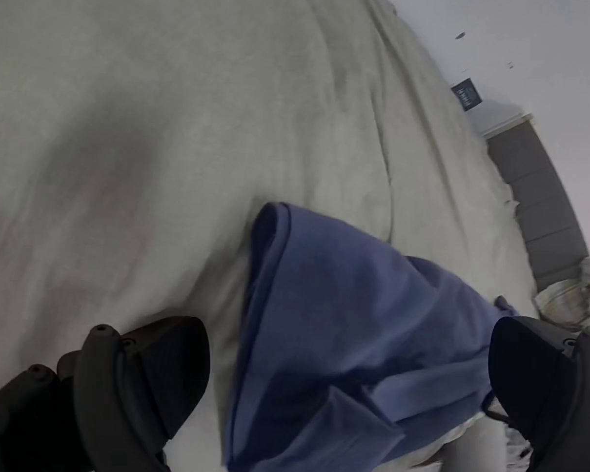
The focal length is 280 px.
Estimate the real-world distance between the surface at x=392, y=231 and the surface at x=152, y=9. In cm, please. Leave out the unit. 22.3
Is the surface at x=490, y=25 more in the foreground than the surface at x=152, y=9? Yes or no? No.
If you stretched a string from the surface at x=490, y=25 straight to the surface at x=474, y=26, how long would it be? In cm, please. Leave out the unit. 7.5
